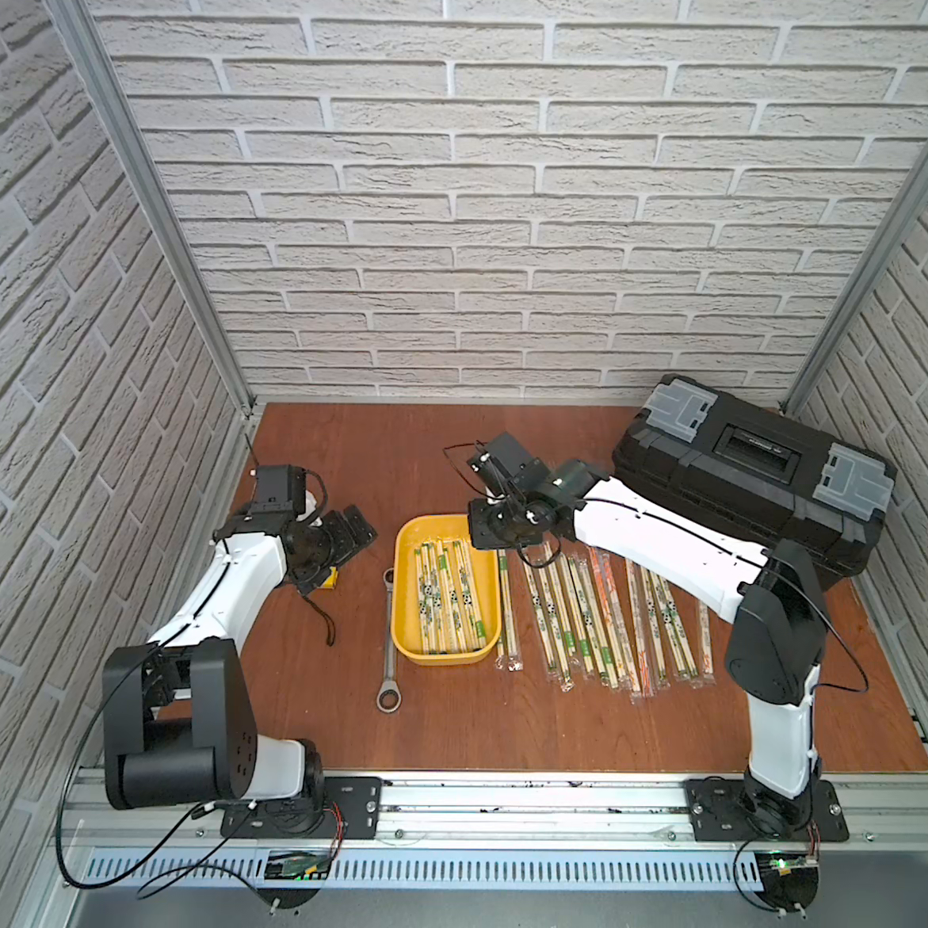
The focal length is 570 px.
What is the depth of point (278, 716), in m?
0.832
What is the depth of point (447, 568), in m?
0.973
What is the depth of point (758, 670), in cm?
50.5
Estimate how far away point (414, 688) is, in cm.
85.8
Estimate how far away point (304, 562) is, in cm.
74.4
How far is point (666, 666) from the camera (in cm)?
87.6
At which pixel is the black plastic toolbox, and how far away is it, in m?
(763, 471), 0.898 m
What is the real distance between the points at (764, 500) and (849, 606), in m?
0.258
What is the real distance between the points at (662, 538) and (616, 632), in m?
0.417
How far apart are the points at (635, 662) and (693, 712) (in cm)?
10.2
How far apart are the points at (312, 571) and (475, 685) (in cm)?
30.2
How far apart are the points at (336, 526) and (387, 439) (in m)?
0.388
